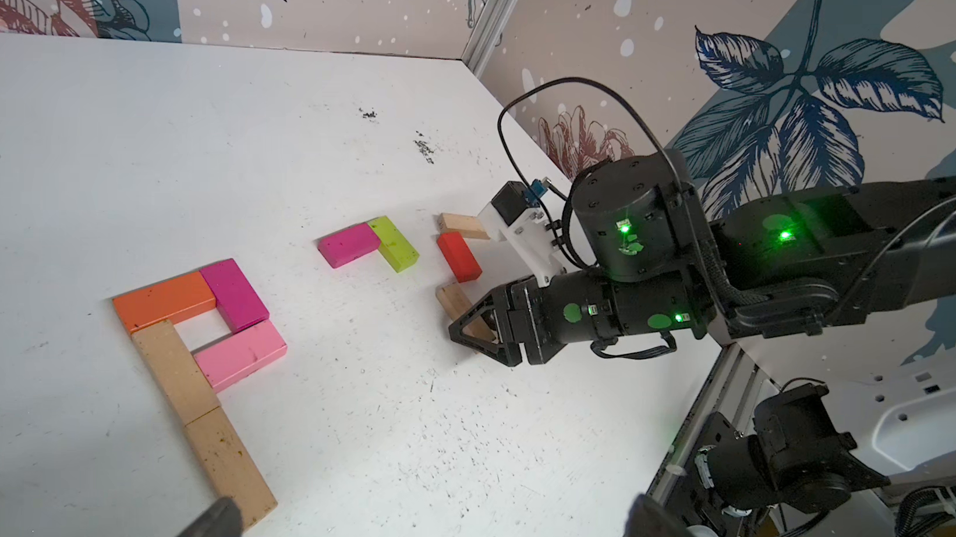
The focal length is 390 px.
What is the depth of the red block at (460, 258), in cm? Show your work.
True span ~ 6.4 cm
Opposite edges: (446, 232), (472, 280)
Span in the image = sqrt((472 - 446)**2 + (280 - 232)**2) = 55 px
Depth = focal length * true span / span in the image = 390 * 6.4 / 55 = 45.4 cm
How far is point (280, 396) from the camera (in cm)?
30.8
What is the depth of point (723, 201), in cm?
60.6
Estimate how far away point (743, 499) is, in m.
0.41
